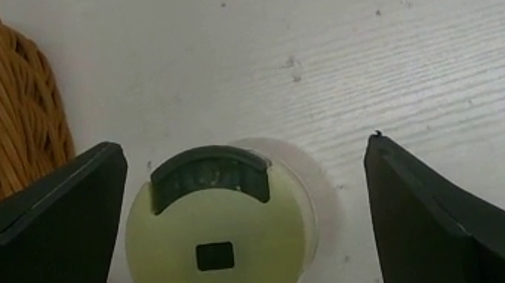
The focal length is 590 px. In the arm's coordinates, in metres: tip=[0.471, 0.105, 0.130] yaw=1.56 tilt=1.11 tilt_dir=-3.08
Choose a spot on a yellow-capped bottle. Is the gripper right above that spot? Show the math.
Yellow-capped bottle: at (219, 255)
Where the gripper would land: (243, 153)
Error right in the picture: about -0.006 m
Error up in the picture: about -0.025 m
Picture right, in the arm's axes = (cos(yaw), sin(yaw)) = (cos(1.56), sin(1.56)) = (0.011, 1.000)
Picture up, in the arm's axes = (-sin(yaw), cos(yaw)) = (-1.000, 0.011)
Move = error right * picture right + error up * picture up = -0.006 * (0.011, 1.000) + (-0.025) * (-1.000, 0.011) = (0.025, -0.006) m
New position = tip + move = (0.471, 0.105) + (0.025, -0.006) = (0.496, 0.099) m
Length of the move = sqrt(0.025^2 + (-0.006)^2) = 0.026 m
Lined up (within 0.02 m)? 0.026 >= 0.02, so no
